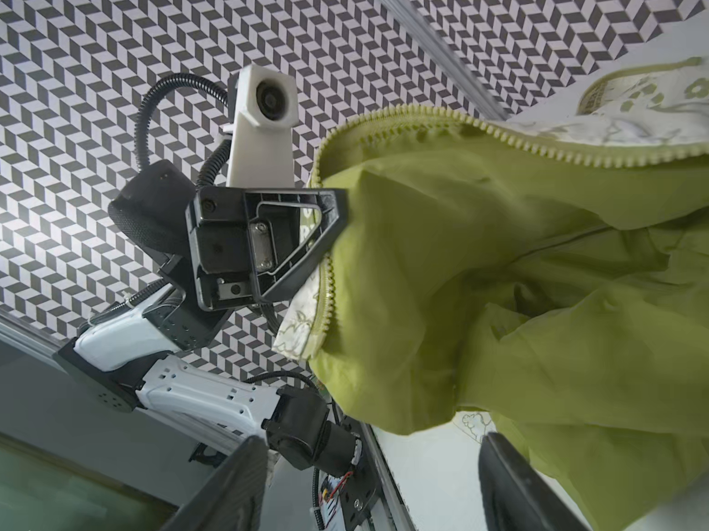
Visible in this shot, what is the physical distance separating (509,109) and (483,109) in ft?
0.20

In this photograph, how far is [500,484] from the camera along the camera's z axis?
0.250 feet

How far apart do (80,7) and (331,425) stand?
0.83 metres

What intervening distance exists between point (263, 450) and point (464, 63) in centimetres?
87.8

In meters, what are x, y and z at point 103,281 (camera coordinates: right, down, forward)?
(-0.523, 0.031, 0.641)

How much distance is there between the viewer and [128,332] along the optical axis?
13.21 inches

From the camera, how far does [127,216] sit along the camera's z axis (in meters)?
0.23

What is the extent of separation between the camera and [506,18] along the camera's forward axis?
0.60 meters

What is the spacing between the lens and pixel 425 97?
2.491 ft

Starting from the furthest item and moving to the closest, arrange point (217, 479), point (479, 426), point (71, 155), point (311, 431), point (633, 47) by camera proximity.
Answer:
point (71, 155)
point (633, 47)
point (311, 431)
point (479, 426)
point (217, 479)

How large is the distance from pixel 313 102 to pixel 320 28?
0.473 feet

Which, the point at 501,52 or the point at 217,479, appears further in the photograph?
the point at 501,52

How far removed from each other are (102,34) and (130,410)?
64.6cm

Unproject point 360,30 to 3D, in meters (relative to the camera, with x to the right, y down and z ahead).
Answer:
(0.015, -0.504, 0.706)

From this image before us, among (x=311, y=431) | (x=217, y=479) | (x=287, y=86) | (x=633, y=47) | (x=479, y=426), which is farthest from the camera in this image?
(x=633, y=47)

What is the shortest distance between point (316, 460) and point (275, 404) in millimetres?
96

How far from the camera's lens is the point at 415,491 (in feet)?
1.10

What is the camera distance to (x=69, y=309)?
0.63 metres

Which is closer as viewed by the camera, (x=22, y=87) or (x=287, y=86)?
(x=287, y=86)

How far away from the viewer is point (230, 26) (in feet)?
2.12

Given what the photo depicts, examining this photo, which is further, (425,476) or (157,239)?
(425,476)

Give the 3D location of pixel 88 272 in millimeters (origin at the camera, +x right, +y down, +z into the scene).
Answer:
(-546, 14, 632)

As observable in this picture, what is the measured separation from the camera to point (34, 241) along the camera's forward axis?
0.61 m
